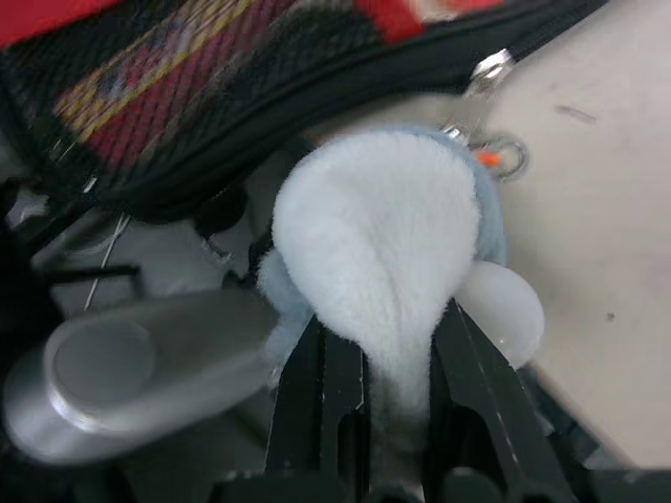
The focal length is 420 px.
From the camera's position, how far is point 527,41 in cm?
14.5

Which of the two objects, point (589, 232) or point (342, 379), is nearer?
point (342, 379)

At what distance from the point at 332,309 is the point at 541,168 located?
113 millimetres

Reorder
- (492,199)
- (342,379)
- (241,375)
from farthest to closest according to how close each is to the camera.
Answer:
(241,375), (492,199), (342,379)

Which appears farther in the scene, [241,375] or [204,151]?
[241,375]

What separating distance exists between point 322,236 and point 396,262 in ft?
0.044

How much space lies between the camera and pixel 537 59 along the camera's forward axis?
5.93 inches

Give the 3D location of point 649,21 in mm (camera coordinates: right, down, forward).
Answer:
(115, -83, 148)

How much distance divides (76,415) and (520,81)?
0.893ft

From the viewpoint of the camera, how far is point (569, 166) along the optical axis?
0.144 meters

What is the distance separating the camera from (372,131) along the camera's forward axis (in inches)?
3.19

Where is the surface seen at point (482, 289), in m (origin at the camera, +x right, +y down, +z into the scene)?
(0.033, 0.008, 0.090)

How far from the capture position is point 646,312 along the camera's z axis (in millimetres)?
133

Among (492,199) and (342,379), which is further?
(492,199)

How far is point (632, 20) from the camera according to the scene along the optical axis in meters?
0.148

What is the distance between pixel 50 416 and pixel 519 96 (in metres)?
0.275

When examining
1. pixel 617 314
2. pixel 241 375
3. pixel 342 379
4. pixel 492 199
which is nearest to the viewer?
pixel 342 379

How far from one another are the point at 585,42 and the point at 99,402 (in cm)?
29.5

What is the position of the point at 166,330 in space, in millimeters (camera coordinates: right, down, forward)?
(-118, 57, 297)

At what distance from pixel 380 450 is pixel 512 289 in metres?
0.048

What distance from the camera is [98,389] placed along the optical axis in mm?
242

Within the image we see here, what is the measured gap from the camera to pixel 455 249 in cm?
7.4

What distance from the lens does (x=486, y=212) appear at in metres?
0.091
